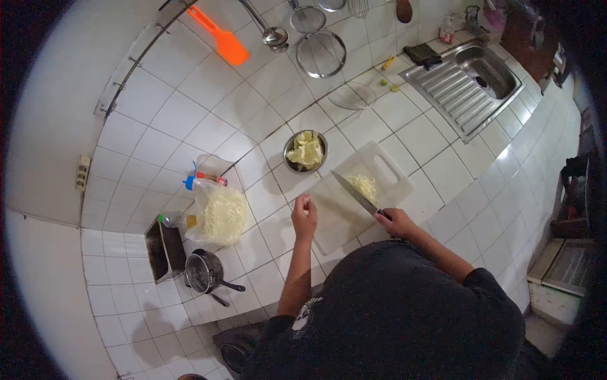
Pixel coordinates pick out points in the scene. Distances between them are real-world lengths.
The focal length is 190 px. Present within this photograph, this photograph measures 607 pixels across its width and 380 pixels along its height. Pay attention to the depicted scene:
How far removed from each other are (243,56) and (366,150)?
50.7 centimetres

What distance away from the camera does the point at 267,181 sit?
0.780m

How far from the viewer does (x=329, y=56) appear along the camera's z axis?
53.6cm

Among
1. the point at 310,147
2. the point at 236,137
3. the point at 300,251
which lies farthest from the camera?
the point at 236,137

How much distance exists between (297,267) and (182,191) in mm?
621

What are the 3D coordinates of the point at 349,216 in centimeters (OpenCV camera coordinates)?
(15.1, 7.2, 62.0)

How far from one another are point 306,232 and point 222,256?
48.3 centimetres

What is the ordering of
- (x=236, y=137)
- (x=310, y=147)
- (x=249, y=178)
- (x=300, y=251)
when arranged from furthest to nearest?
(x=249, y=178) > (x=236, y=137) > (x=310, y=147) > (x=300, y=251)

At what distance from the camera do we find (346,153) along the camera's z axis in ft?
2.191

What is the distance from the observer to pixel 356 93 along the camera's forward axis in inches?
26.87

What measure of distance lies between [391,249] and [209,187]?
62.8 centimetres

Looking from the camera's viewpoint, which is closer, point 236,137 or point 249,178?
point 236,137

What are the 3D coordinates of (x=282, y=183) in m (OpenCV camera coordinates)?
(-0.079, -0.043, 0.743)

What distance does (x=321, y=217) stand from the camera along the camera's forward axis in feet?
2.072

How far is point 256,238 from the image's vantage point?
74.6cm

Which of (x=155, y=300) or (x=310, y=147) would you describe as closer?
(x=310, y=147)

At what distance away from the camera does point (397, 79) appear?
63.5cm

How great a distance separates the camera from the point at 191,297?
86.0 cm

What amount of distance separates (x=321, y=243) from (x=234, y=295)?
1.580 feet

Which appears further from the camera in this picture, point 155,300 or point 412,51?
point 155,300

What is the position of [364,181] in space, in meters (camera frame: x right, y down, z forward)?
(0.199, -0.044, 0.613)

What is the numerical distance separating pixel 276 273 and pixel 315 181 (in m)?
0.376

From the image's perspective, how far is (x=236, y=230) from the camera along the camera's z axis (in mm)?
731
